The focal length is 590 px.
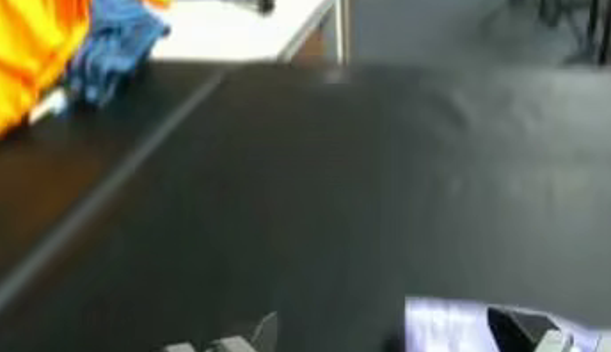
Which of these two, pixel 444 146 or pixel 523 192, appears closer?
pixel 523 192

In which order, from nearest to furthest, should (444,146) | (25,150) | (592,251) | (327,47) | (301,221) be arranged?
1. (592,251)
2. (301,221)
3. (444,146)
4. (25,150)
5. (327,47)

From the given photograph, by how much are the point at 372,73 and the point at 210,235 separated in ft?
0.97

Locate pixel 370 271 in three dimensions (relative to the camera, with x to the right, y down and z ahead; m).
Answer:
(0.040, 0.058, 0.355)

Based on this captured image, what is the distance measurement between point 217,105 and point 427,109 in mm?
205

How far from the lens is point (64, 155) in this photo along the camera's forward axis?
1.719 feet

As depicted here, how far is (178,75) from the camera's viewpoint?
664 mm

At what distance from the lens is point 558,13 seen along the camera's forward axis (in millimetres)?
3279

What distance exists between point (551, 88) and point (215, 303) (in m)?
0.40

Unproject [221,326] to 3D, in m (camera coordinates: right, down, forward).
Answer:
(-0.046, 0.083, 0.327)

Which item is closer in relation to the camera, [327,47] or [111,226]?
[111,226]

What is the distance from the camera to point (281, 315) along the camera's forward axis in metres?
0.33

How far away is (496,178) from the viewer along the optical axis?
431 mm

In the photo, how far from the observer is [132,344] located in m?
0.32

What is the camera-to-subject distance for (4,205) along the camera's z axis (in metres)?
0.46

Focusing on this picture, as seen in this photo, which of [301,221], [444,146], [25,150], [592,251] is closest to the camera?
[592,251]

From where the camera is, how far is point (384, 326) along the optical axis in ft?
1.03

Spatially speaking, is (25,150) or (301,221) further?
(25,150)

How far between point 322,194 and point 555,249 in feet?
0.55

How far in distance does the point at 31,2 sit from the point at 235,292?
0.41 m

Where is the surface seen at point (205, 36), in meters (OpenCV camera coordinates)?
(-0.132, -0.186, 0.798)

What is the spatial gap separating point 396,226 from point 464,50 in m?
2.75

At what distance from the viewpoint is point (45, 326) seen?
340 millimetres
